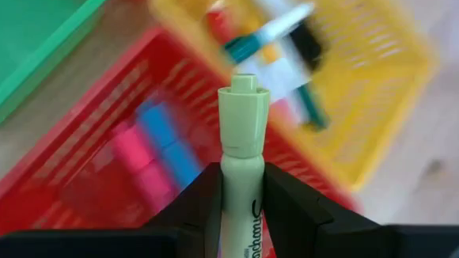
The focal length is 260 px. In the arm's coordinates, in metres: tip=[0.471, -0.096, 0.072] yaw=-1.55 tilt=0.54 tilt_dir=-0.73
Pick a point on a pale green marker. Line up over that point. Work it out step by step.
Pale green marker: at (244, 99)
Spot straight below the gripper: (195, 159)
Error right in the image ≈ -0.012 m (as if seen from straight overhead; perspective puts the point's pixel right of the landing spot)
Error up in the image ≈ 0.026 m
Image right, in the arm's axes = (cos(yaw), sin(yaw)) = (cos(-1.55), sin(-1.55)) = (0.021, -1.000)
Image up, in the arm's axes = (-sin(yaw), cos(yaw)) = (1.000, 0.021)
Move = error right · image right + error up · image up = -0.012 · (0.021, -1.000) + 0.026 · (1.000, 0.021) = (0.026, 0.013) m
New position = tip + move = (0.471, -0.096) + (0.026, 0.013) = (0.497, -0.083) m
Length of the move = √(0.026² + 0.013²) = 0.029 m
Lined up to begin with (within 0.02 m)? 0.029 ≥ 0.02, so no
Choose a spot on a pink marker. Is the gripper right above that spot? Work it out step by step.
Pink marker: at (130, 142)
Spot straight below the gripper: (195, 159)
Error right in the image ≈ -0.041 m
Error up in the image ≈ 0.011 m
Image right, in the arm's axes = (cos(yaw), sin(yaw)) = (cos(-1.55), sin(-1.55)) = (0.021, -1.000)
Image up, in the arm's axes = (-sin(yaw), cos(yaw)) = (1.000, 0.021)
Move = error right · image right + error up · image up = -0.041 · (0.021, -1.000) + 0.011 · (1.000, 0.021) = (0.010, 0.041) m
New position = tip + move = (0.471, -0.096) + (0.010, 0.041) = (0.481, -0.055) m
Length of the move = √(0.010² + 0.041²) = 0.042 m
Lined up (within 0.02 m)? 0.042 ≥ 0.02, so no
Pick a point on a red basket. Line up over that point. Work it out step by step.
Red basket: at (62, 191)
Spot straight below the gripper: (195, 159)
Error right in the image ≈ -0.077 m
Error up in the image ≈ -0.016 m
Image right, in the arm's axes = (cos(yaw), sin(yaw)) = (cos(-1.55), sin(-1.55)) = (0.021, -1.000)
Image up, in the arm's axes = (-sin(yaw), cos(yaw)) = (1.000, 0.021)
Move = error right · image right + error up · image up = -0.077 · (0.021, -1.000) + (-0.016) · (1.000, 0.021) = (-0.018, 0.077) m
New position = tip + move = (0.471, -0.096) + (-0.018, 0.077) = (0.453, -0.019) m
Length of the move = √((-0.018)² + 0.077²) = 0.079 m
Lined up to begin with (within 0.02 m)? 0.079 ≥ 0.02, so no
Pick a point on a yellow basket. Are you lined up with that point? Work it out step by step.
Yellow basket: at (371, 77)
Spot straight below the gripper: (195, 159)
Error right in the image ≈ 0.138 m
Error up in the image ≈ 0.059 m
Image right, in the arm's axes = (cos(yaw), sin(yaw)) = (cos(-1.55), sin(-1.55)) = (0.021, -1.000)
Image up, in the arm's axes = (-sin(yaw), cos(yaw)) = (1.000, 0.021)
Move = error right · image right + error up · image up = 0.138 · (0.021, -1.000) + 0.059 · (1.000, 0.021) = (0.062, -0.137) m
New position = tip + move = (0.471, -0.096) + (0.062, -0.137) = (0.533, -0.233) m
Length of the move = √(0.062² + (-0.137)²) = 0.150 m
Lined up (within 0.02 m)? 0.150 ≥ 0.02, so no
